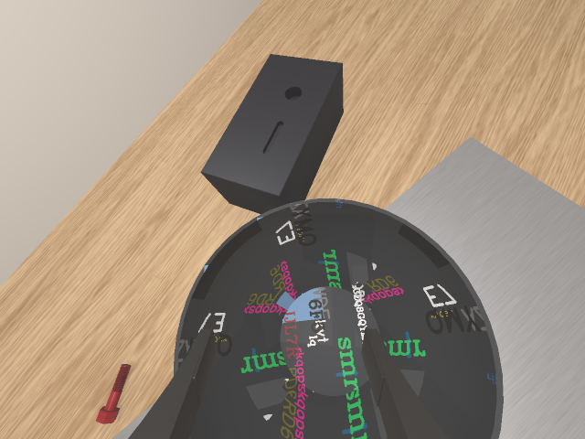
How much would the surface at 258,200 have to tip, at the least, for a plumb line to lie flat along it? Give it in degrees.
0
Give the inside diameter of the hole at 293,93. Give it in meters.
0.015
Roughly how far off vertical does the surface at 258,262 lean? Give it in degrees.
28
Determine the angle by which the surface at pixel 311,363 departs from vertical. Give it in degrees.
90
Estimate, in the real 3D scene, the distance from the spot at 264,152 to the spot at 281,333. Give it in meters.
0.143
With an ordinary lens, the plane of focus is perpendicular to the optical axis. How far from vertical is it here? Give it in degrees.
65
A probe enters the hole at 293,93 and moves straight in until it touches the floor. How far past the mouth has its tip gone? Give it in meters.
0.010
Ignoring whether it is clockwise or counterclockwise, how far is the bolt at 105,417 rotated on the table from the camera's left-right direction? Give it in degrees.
78
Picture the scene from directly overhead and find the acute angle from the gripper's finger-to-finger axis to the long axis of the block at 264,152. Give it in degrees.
67
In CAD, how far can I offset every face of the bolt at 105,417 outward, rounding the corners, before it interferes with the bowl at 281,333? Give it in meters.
0.105
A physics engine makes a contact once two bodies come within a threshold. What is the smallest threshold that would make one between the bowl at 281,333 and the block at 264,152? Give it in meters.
0.023
